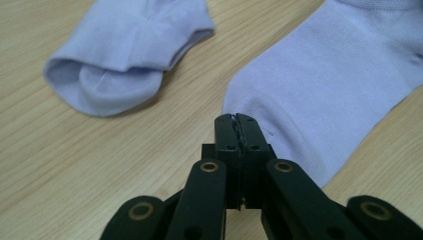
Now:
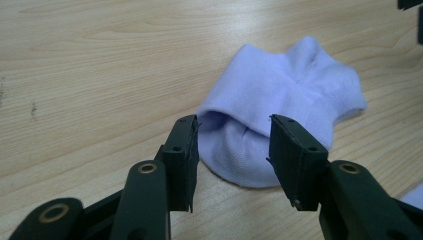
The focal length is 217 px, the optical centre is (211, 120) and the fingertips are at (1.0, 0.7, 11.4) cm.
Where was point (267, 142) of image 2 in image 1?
[126, 76]
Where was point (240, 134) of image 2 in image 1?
[98, 75]
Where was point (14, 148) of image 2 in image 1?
out of view
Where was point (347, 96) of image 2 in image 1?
[191, 20]
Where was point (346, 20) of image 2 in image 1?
out of view
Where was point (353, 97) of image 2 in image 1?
[197, 20]
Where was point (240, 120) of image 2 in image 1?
[88, 63]
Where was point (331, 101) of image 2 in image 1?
[178, 28]
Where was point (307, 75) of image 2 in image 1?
[159, 10]
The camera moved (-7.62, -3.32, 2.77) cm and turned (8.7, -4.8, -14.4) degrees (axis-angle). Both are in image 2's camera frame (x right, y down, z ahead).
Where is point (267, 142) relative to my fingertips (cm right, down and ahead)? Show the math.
Match in image 1: (126, 76)
Lens distortion: small
With the camera's turn undone = (126, 76) rotated by (-8.7, 4.8, 14.4) degrees = (157, 93)
Parallax in x = 157 − 267 = -110 px
Pixels from centre = 157 − 211 = -54 px
Depth = (focal length × move right − pixels from centre × move ahead) ÷ parallax = (217 × (-7.62) − (-54) × 2.77) ÷ (-110) = (-1653.54 − (-149.58)) ÷ (-110) = -1503.96 ÷ (-110) = 13.7 cm
Right of the camera = (x − centre x) × depth ÷ focal length = (267 − 211) × 13.7 ÷ 217 = 3.5 cm
Down from the camera = (y − centre y) × depth ÷ focal length = (142 − 120) × 13.7 ÷ 217 = 1.4 cm
From the fingertips = (right, down, depth) − fingertips = (3.5, 1.4, 13.7) − (1.0, 0.7, 11.4) = (2.5, 0.7, 2.3) cm
Between the fingers? no
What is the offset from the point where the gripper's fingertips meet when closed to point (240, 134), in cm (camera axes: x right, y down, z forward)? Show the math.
Match in image 1: (98, 75)
Lens distortion: small
With the camera's turn undone = (98, 75) rotated by (-8.7, 4.8, 14.4) degrees = (132, 87)
Parallax in x = 132 − 240 = -108 px
Pixels from centre = 132 − 211 = -79 px
Depth = (focal length × move right − pixels from centre × move ahead) ÷ parallax = (217 × (-7.62) − (-79) × 2.77) ÷ (-108) = (-1653.54 − (-218.83)) ÷ (-108) = -1434.71 ÷ (-108) = 13.3 cm
Right of the camera = (x − centre x) × depth ÷ focal length = (240 − 211) × 13.3 ÷ 217 = 1.8 cm
Down from the camera = (y − centre y) × depth ÷ focal length = (134 − 120) × 13.3 ÷ 217 = 0.9 cm
From the fingertips = (right, down, depth) − fingertips = (1.8, 0.9, 13.3) − (1.0, 0.7, 11.4) = (0.8, 0.2, 1.9) cm
Between the fingers? no
